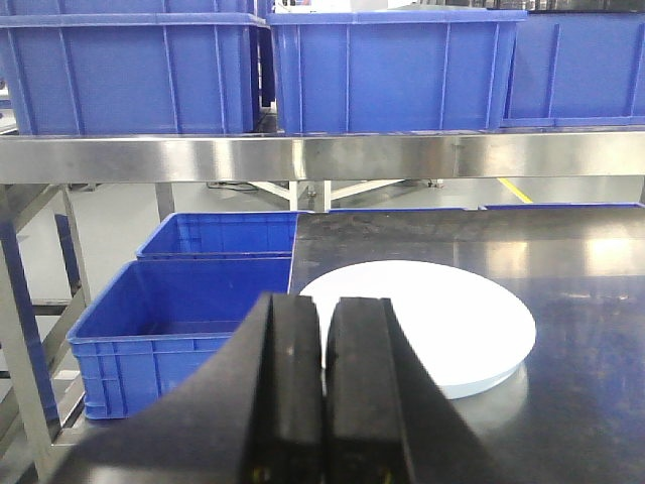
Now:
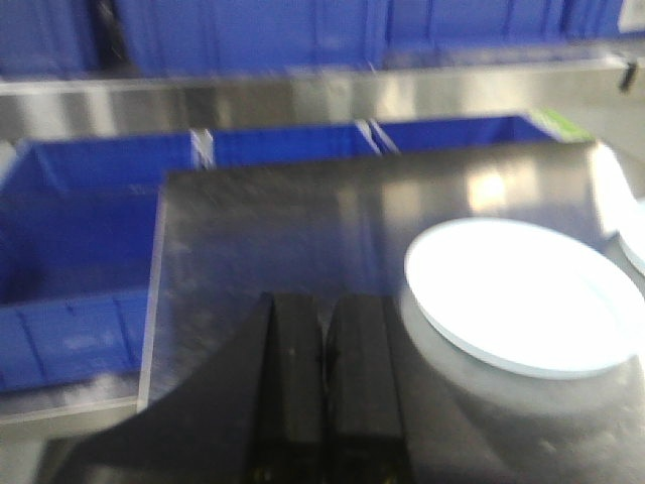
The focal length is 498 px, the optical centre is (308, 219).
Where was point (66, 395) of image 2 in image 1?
hidden
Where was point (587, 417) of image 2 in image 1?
out of view
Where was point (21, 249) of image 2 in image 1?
[156, 299]
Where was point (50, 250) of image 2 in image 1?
[180, 303]
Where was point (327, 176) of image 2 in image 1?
[444, 224]
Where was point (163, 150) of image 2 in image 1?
[283, 226]
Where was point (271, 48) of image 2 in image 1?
[398, 114]
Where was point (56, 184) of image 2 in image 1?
[190, 250]
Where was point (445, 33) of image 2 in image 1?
[565, 110]
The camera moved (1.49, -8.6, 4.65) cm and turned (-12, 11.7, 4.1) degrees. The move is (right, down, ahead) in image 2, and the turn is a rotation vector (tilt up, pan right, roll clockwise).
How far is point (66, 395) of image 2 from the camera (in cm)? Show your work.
In image 1: hidden, so can't triangulate
Estimated depth ≈ 82.5 cm
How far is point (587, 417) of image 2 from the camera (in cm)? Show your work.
In image 1: out of view, so can't triangulate
Estimated depth ≈ 31.8 cm
